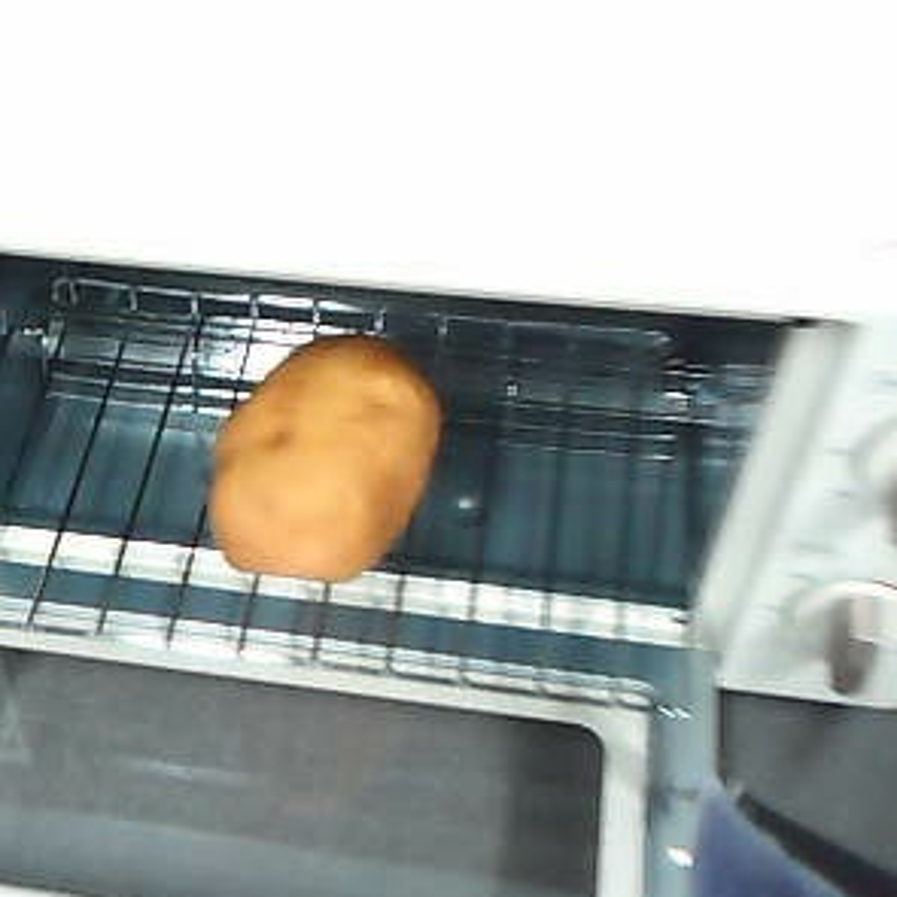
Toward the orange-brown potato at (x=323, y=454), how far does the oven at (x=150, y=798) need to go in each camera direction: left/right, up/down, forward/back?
Right by 57 mm, up by 115 mm, back by 81 mm.

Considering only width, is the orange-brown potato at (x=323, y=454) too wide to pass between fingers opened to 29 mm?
Yep.

